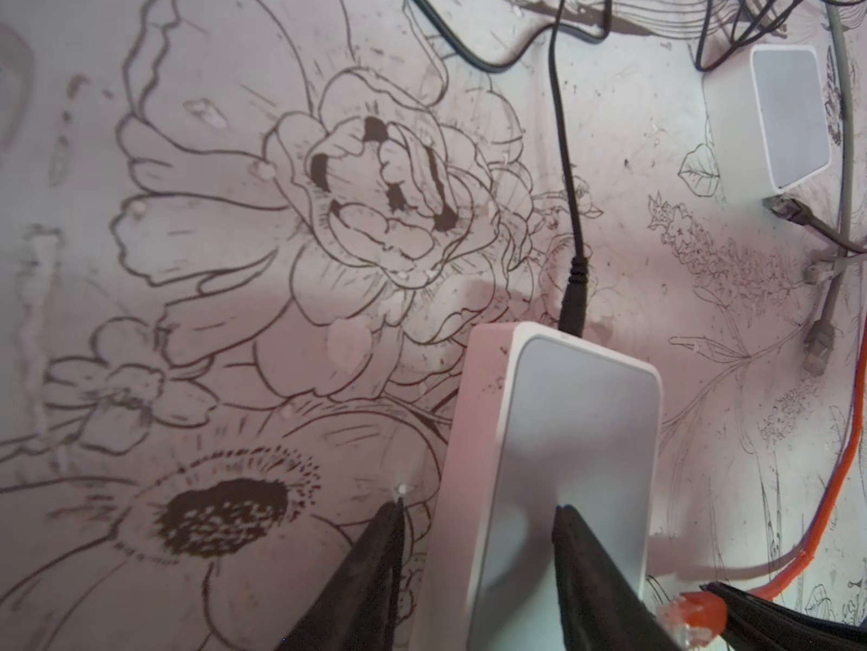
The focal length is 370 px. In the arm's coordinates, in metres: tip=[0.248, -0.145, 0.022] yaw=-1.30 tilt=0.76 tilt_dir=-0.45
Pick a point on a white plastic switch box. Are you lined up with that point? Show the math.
White plastic switch box: at (764, 96)
Going straight down, the gripper lands at: (474, 529)
Error right in the image ≈ 0.162 m
Error up in the image ≈ 0.160 m
Image right, in the arm's axes = (cos(yaw), sin(yaw)) = (cos(-1.30), sin(-1.30)) = (0.267, -0.964)
Image up, in the arm's axes = (-sin(yaw), cos(yaw)) = (0.964, 0.267)
Move = error right × image right + error up × image up = 0.162 × (0.267, -0.964) + 0.160 × (0.964, 0.267) = (0.197, -0.113) m
Goal = tip + move = (0.248, -0.145) + (0.197, -0.113) = (0.445, -0.258) m
Length of the move = √(0.197² + (-0.113)²) = 0.227 m
Lined up (within 0.02 m)? 0.227 ≥ 0.02, so no
